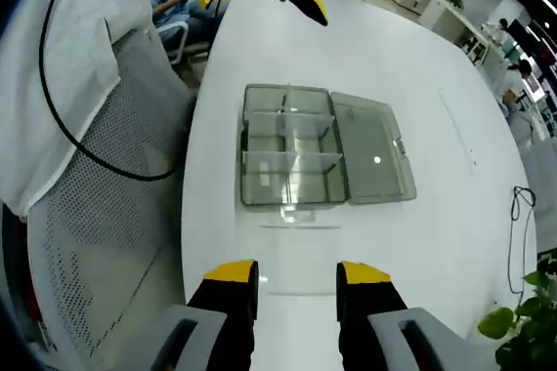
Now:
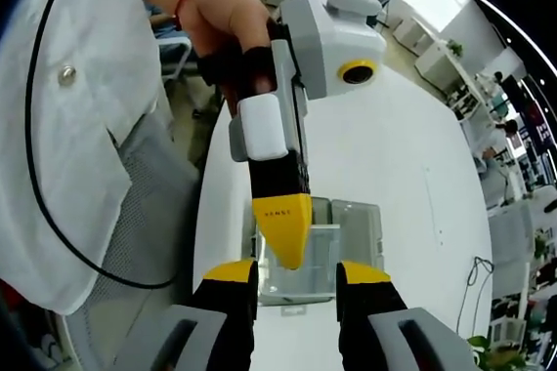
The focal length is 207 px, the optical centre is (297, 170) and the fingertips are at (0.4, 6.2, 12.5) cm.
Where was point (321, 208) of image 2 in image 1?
[320, 100]
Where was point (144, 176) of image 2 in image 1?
[132, 83]
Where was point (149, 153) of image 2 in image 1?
[138, 65]
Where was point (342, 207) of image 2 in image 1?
[346, 106]
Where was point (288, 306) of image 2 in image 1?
[295, 210]
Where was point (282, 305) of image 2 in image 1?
[288, 210]
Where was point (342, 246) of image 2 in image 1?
[354, 143]
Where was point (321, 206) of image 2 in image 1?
[321, 98]
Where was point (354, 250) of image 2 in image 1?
[370, 148]
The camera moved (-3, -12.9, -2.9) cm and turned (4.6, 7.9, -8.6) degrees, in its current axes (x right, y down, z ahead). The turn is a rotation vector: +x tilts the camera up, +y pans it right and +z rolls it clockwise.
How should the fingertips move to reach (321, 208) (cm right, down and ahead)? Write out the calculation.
In image 1: (320, 100)
Lens distortion: small
Without the rotation = (320, 100) rotated by (-4.6, -7.9, 8.6) degrees = (300, 121)
Disparity in y = 121 - 208 = -87 px
Pixels from centre = 121 - 170 = -49 px
Depth = (focal length · move down - pixels from centre · move ahead) / disparity = (207 · (-12.9) - (-49) · (-2.9)) / (-87) = (-2670.3 - 142.1) / (-87) = -2812.4 / (-87) = 32.3 cm
Right of the camera = (x - centre x) · depth / focal length = (321 - 297) · 32.3 / 207 = 3.7 cm
Down from the camera = (y - centre y) · depth / focal length = (208 - 170) · 32.3 / 207 = 5.9 cm
Offset = (right, down, depth) - fingertips = (3.7, 5.9, 32.3) - (0.4, 6.2, 12.5) = (3.3, -0.3, 19.8) cm
Between the fingers? no
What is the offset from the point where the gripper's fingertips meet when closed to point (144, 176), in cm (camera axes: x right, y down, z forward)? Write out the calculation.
In image 1: (132, 83)
Lens distortion: too large to triangulate
Estimated depth ≈ 17.7 cm
Right of the camera ≈ -16.4 cm
Down from the camera ≈ 0.6 cm
Offset = (right, down, depth) - fingertips = (-16.4, 0.6, 17.7) - (0.4, 6.2, 12.5) = (-16.8, -5.6, 5.2) cm
Between the fingers? no
